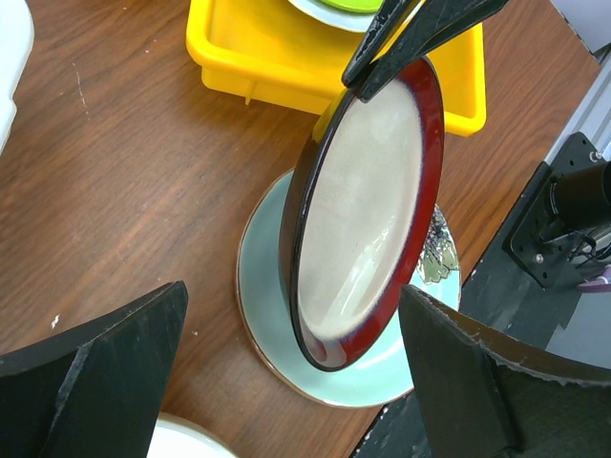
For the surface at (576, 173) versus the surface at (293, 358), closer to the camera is the surface at (293, 358).
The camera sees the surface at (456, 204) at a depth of 369 mm.
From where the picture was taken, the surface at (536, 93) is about 443 mm away.
